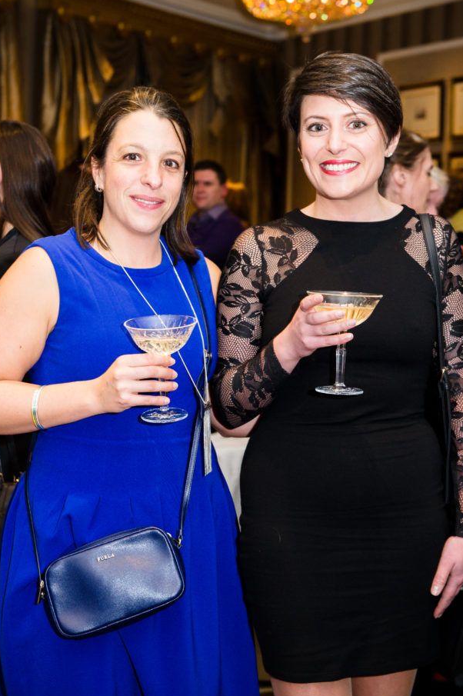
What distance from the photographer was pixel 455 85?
25.5 feet

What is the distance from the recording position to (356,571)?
1767mm

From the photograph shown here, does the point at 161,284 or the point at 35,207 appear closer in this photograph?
the point at 161,284

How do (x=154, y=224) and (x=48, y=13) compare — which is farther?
(x=48, y=13)

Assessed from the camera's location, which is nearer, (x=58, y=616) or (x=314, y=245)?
(x=58, y=616)

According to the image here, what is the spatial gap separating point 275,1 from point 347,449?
17.1ft

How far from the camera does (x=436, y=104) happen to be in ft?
26.1

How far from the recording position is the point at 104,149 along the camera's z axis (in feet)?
5.81

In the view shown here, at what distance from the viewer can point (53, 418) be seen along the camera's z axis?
5.09 feet

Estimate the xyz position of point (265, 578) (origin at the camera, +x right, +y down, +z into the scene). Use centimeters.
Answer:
(8, 51, 176)

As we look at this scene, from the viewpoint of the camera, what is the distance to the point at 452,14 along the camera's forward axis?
775cm

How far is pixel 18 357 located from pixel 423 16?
7.62 metres

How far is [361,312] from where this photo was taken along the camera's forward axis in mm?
1579

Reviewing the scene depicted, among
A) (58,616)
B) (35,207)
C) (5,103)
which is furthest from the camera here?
(5,103)

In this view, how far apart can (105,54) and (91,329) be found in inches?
261

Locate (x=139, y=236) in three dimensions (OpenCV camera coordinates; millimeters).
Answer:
(-205, -249, 1772)

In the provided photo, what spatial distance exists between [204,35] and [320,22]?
8.54ft

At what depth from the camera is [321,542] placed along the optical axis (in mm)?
1755

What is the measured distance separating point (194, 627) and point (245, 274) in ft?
2.56

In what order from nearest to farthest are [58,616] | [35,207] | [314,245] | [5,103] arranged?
[58,616] → [314,245] → [35,207] → [5,103]

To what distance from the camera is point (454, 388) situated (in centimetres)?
186

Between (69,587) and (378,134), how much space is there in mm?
1180

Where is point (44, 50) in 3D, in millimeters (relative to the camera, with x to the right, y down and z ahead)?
(-1698, -2699, 7217)
